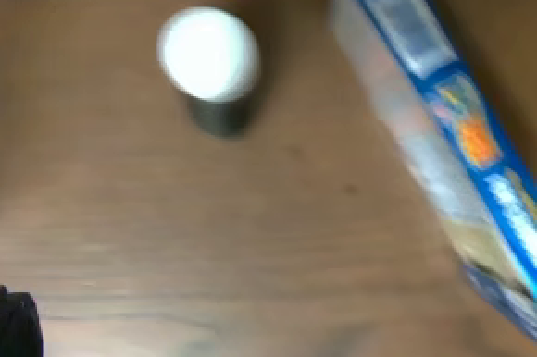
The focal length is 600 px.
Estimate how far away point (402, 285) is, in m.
0.313
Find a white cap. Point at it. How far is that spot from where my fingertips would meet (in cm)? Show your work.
Where the fingertips would meet: pixel (326, 345), depth ~ 9.5 cm
White cap: pixel (208, 50), depth ~ 20.2 cm
Forward = object depth - fingertip depth = 20.2 - 9.5 = 10.7 cm
Right of the fingertips ~ -4.0 cm
Down from the fingertips ~ -6.0 cm
Straight-line distance = sqrt(forward**2 + right**2 + down**2) = sqrt(10.7**2 + (-4.0)**2 + (-6.0)**2) = 12.9 cm
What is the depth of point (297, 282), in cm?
30.7
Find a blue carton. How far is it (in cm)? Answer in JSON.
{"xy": [524, 269], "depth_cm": 21.7}
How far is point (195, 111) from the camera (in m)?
0.265
